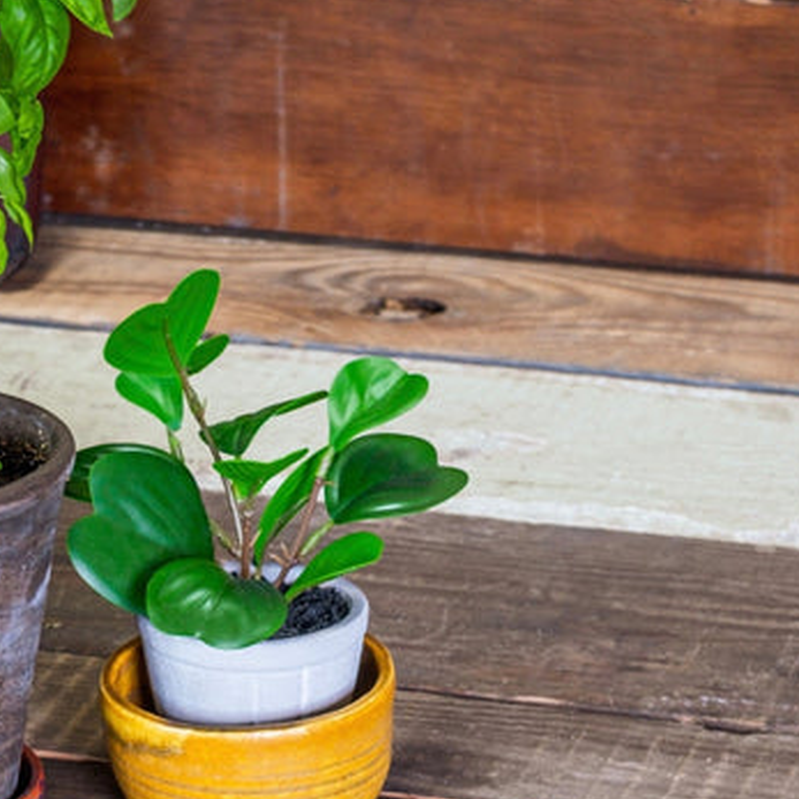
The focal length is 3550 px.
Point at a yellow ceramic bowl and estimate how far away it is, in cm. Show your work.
Position in the image: (249, 763)
Edges: (111, 763), (387, 763)
Size in the image = 387 - 111 = 276 px
Physical size: about 9.9 cm
Distance = focal length * physical size / size in the image = 3550 * 9.9 / 276 = 127.3 cm
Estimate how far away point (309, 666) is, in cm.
125.7
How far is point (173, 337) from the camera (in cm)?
123.3
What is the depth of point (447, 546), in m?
1.57
